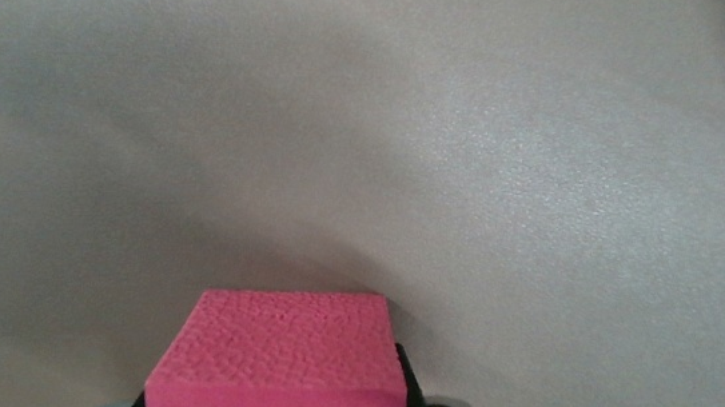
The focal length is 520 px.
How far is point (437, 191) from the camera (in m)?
0.163
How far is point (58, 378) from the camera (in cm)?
17.7
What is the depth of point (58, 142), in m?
0.167
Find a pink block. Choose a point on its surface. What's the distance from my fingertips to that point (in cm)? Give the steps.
Where the fingertips would meet: pixel (288, 364), depth: about 16.4 cm
Pink block: pixel (275, 391), depth: about 11.3 cm
Forward = object depth - fingertip depth = 11.3 - 16.4 = -5.1 cm
Right of the fingertips: about 0.1 cm
Down from the fingertips: about -1.3 cm
Total distance = sqrt(forward^2 + right^2 + down^2) = sqrt((-5.1)^2 + 0.1^2 + (-1.3)^2) = 5.3 cm
